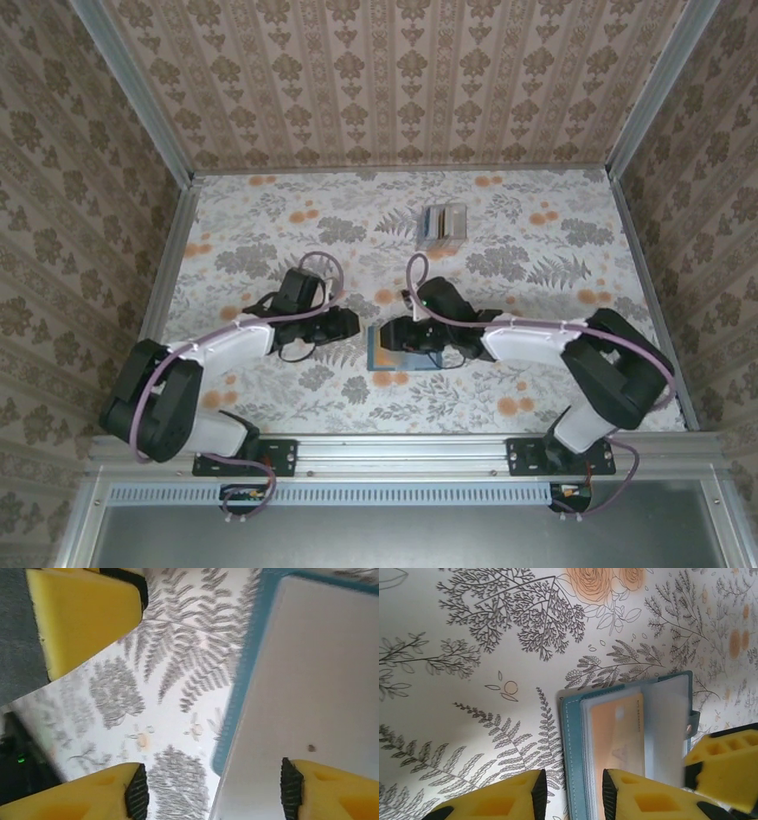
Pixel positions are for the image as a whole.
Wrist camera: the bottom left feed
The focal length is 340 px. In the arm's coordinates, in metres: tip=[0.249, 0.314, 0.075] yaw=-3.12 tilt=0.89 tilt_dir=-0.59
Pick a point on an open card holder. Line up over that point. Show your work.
Open card holder: pixel (348, 665)
Going straight down, the gripper lands at: (321, 736)
Gap right in the picture ≈ 0.012 m
Gap up in the picture ≈ 0.028 m
Picture right, in the arm's axes = (cos(yaw), sin(yaw)) = (cos(-3.12), sin(-3.12)) = (-1.000, -0.022)
Picture up, in the arm's axes = (-sin(yaw), cos(yaw)) = (0.022, -1.000)
Move = gap right * picture right + gap up * picture up = 0.012 * (-1.000, -0.022) + 0.028 * (0.022, -1.000) = (-0.011, -0.028) m
Target = tip + move = (0.249, 0.314) + (-0.011, -0.028) = (0.238, 0.286) m
Distance to move = sqrt((-0.011)^2 + (-0.028)^2) = 0.030 m
Lined up before moving (within 0.02 m)? 0.030 >= 0.02, so no
